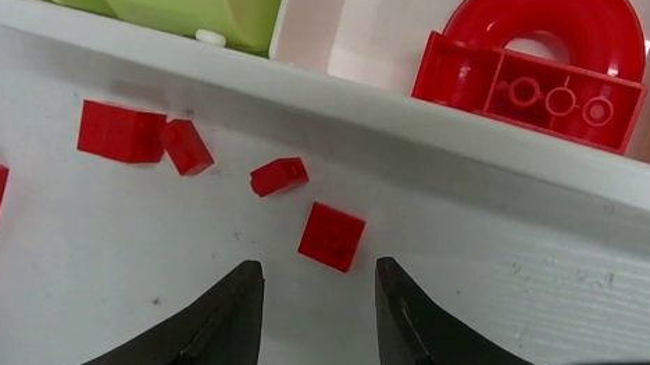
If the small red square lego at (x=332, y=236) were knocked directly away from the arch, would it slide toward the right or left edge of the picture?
left

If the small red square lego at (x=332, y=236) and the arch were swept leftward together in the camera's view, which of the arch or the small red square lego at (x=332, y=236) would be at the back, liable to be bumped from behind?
the arch

